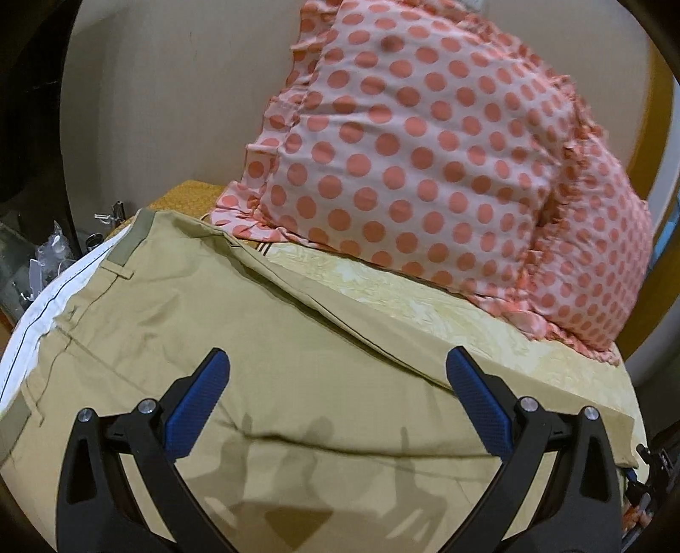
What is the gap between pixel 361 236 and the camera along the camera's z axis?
32.5 centimetres

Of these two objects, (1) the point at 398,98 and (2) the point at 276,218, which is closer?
(1) the point at 398,98

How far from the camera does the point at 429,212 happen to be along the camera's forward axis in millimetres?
304

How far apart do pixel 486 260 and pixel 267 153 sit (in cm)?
34.4

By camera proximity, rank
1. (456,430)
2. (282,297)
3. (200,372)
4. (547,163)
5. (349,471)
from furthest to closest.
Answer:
(547,163)
(282,297)
(456,430)
(349,471)
(200,372)

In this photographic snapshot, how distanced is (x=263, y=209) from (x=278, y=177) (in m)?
0.06

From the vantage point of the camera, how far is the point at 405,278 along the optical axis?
348 mm

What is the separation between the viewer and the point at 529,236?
33.9 cm

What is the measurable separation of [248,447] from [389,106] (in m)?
0.36

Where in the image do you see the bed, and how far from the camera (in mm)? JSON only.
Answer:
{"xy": [446, 315], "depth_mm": 315}

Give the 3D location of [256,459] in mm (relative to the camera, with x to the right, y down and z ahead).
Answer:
(-55, 120, 136)

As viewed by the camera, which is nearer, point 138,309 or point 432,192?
point 138,309

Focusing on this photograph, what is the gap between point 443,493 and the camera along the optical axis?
0.14m

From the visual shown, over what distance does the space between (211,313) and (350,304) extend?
0.13 metres

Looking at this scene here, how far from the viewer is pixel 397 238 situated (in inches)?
12.60

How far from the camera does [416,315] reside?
300 mm

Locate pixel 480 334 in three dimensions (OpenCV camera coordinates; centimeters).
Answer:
(18.7, 7.4, 30.6)

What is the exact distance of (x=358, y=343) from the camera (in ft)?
0.76
